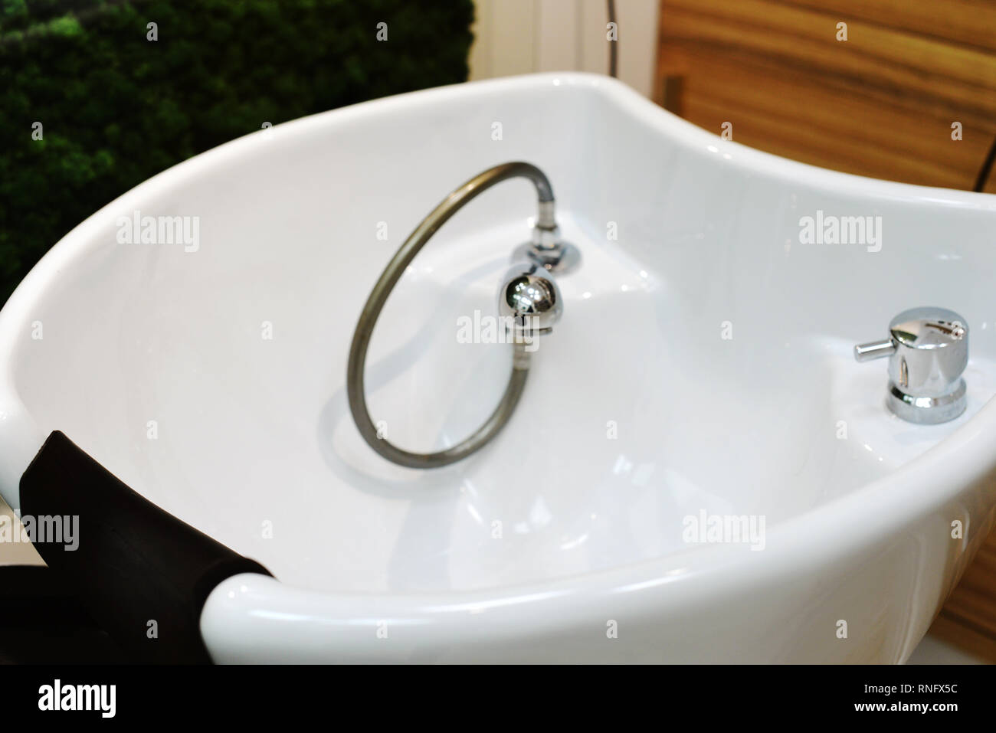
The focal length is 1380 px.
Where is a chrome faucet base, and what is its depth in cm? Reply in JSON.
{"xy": [927, 405], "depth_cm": 88.4}
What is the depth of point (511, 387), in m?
1.069
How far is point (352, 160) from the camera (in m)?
1.046
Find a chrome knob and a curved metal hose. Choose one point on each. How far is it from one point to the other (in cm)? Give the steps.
Chrome knob: at (923, 364), depth ≈ 86.4 cm
Curved metal hose: at (391, 284), depth ≈ 97.4 cm
Offset across the image ≈ 34.8 cm
Depth offset = 97.4 − 86.4 = 11.0 cm
Total distance = √(offset across the image² + depth offset²) = √(34.8² + 11.0²) = 36.5 cm
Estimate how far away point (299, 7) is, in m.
1.200
